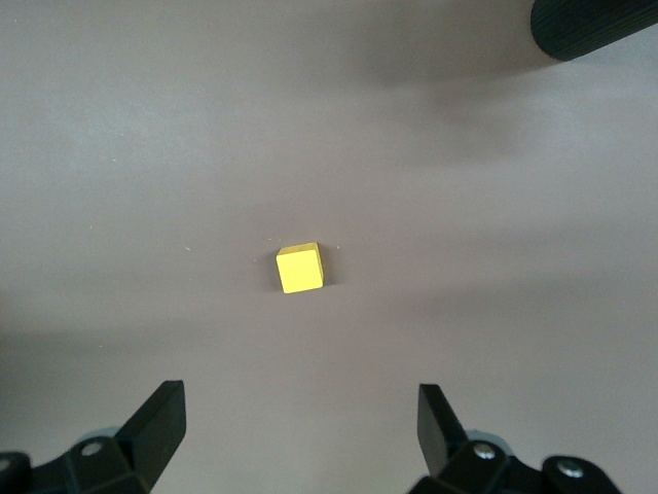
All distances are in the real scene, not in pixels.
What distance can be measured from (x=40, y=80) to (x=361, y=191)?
16.53 inches

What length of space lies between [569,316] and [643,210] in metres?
0.170

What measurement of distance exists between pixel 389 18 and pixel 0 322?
0.659 meters

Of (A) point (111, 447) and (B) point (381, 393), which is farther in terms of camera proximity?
(B) point (381, 393)

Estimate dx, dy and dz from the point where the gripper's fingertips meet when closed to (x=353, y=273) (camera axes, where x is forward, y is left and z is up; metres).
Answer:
(0.376, -0.040, 0.026)

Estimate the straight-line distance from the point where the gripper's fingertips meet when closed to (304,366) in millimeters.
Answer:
422

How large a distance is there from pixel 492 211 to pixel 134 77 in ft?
1.591

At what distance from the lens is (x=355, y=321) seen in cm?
55.5

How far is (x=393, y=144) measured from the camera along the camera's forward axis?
0.504 meters

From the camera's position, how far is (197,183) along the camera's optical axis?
0.513 meters

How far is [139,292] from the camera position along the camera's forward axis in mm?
545

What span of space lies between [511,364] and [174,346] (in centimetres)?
48.4

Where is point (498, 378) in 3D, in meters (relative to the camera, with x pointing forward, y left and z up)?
(0.575, -0.242, -0.188)

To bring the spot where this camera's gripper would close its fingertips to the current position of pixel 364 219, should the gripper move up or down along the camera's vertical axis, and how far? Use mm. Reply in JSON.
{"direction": "up", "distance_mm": 98}

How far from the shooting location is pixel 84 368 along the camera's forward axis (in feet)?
1.868

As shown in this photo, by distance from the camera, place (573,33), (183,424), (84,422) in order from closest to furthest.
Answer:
(183,424) < (573,33) < (84,422)

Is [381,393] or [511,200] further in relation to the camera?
[381,393]

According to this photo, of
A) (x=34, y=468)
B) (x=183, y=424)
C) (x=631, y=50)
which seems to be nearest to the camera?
(x=34, y=468)

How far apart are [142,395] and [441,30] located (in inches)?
25.17

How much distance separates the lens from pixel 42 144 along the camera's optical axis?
0.502m

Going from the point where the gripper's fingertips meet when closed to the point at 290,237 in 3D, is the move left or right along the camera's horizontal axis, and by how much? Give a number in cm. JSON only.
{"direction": "left", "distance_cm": 4.4}

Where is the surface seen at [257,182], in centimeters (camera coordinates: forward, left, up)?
(51.3, 9.5, 8.5)

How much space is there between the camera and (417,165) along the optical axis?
510 mm

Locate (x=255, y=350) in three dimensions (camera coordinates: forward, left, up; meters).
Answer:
(0.564, 0.108, -0.144)

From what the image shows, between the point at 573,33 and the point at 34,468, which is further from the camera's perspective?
the point at 573,33

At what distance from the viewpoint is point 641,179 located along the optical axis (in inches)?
20.33

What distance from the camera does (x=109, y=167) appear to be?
0.508 m
